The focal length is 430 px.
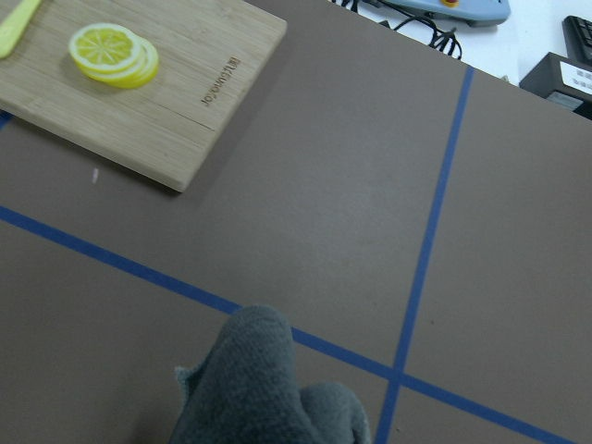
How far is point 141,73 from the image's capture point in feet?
1.27

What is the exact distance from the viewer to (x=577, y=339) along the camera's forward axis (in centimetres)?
40.3

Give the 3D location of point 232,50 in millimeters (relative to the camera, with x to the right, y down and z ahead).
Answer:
(-66, -174, 437)

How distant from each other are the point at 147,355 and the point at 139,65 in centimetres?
25.0

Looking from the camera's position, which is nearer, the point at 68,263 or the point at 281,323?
the point at 281,323

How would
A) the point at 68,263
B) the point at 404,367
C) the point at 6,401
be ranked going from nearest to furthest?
the point at 6,401 → the point at 68,263 → the point at 404,367

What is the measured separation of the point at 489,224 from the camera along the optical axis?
0.44 metres

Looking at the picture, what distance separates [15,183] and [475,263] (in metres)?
0.41

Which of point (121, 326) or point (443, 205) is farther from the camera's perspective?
point (443, 205)

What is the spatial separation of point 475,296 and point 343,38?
32.4 centimetres

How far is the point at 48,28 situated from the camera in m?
0.40

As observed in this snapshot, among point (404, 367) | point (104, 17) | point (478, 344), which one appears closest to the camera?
point (404, 367)

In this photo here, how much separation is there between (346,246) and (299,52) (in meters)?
0.23

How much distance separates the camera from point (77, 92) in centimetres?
37.5

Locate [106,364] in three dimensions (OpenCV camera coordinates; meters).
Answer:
(-0.136, 0.103, 0.306)

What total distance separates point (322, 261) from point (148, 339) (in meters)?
0.15

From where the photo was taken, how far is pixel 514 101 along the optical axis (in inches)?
20.70

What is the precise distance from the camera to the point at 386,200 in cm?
42.0

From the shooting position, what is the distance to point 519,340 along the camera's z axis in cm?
38.8

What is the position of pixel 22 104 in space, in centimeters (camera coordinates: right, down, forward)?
(-23.1, -9.8, 35.9)

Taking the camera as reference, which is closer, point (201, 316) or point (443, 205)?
point (201, 316)

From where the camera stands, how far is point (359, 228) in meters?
0.40

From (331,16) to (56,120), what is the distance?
0.33m
